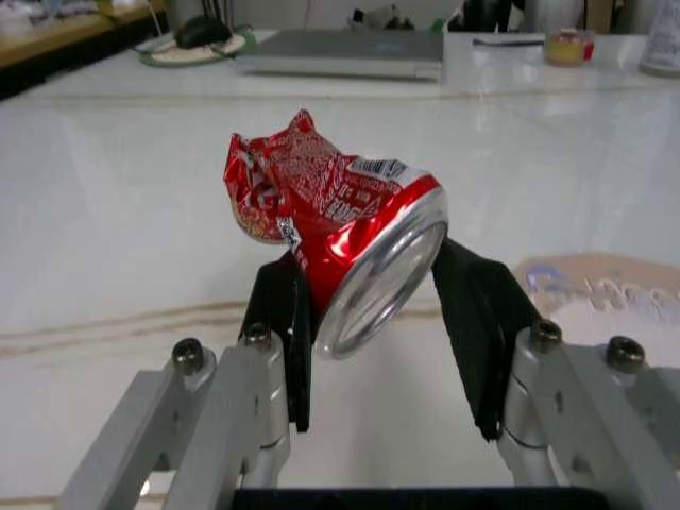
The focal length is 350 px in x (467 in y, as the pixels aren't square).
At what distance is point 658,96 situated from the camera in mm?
370

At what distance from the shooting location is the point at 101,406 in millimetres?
165

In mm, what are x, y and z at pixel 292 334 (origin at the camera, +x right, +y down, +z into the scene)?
(-11, 15, 94)

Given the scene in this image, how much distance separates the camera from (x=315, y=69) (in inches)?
18.88

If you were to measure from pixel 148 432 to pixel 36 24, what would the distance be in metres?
1.458

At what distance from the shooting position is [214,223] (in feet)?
0.856

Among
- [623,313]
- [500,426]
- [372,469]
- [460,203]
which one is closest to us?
[500,426]

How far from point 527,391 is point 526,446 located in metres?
0.013

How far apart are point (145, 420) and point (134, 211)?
24.6 cm

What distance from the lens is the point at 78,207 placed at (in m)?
0.288

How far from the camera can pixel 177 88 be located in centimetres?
48.3

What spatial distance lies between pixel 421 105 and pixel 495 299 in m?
0.326

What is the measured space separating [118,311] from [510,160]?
1.012ft

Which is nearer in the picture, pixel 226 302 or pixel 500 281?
pixel 500 281

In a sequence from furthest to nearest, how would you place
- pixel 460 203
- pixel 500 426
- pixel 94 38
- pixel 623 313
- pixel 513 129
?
pixel 94 38
pixel 513 129
pixel 460 203
pixel 623 313
pixel 500 426

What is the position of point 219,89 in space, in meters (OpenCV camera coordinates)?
(-0.157, -0.173, 0.469)

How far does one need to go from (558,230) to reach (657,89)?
29.2 cm

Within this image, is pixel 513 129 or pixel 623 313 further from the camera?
pixel 513 129

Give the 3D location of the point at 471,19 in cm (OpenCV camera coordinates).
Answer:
(28.2, -36.9, 70.0)

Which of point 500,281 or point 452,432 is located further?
point 452,432

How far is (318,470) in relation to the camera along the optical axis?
5.54 inches

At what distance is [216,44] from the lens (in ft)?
2.118

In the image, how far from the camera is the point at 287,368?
9.4 cm
